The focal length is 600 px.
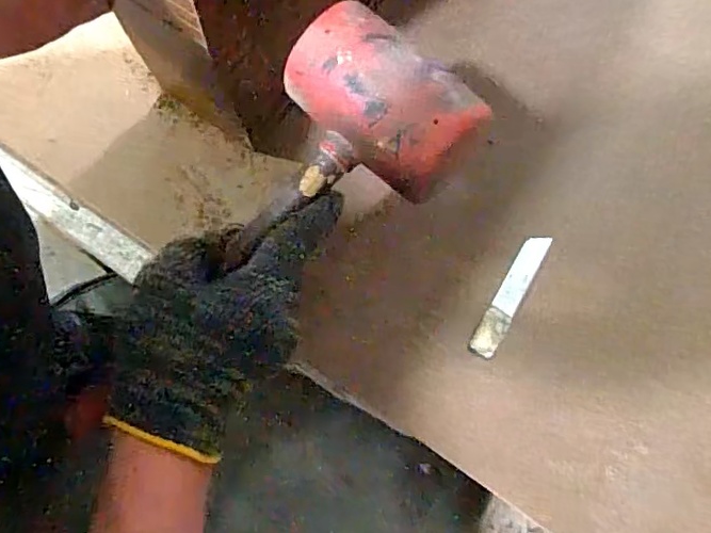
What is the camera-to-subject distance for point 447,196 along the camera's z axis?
45.9cm

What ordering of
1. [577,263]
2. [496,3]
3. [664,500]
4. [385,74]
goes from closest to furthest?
[385,74] → [664,500] → [577,263] → [496,3]

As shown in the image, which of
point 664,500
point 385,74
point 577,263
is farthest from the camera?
point 577,263

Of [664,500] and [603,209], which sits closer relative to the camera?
[664,500]

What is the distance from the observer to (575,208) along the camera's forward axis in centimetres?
46.2

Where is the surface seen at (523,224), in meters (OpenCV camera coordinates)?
(0.126, -0.032, 0.456)

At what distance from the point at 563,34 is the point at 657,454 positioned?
1.108 feet

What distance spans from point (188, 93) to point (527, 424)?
36.2 cm

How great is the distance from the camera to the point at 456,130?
292 millimetres

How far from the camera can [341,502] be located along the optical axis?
1.694 feet

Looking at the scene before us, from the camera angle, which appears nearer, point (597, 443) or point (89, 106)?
point (597, 443)

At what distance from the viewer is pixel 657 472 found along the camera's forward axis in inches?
15.89

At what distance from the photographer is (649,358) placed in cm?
43.0

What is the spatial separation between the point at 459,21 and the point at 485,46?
0.095 ft

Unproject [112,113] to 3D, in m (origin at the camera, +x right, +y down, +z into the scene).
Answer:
(-0.203, -0.128, 0.489)

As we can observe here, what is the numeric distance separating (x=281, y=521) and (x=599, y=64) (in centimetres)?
47.0

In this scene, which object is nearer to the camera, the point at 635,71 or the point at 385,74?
the point at 385,74

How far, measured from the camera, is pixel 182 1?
323 millimetres

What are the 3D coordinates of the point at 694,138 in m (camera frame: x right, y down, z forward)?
(0.269, -0.102, 0.490)

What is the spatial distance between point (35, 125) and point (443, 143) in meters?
0.37

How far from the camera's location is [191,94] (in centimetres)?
48.0

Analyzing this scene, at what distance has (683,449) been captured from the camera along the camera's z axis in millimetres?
408

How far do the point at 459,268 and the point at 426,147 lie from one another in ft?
0.55
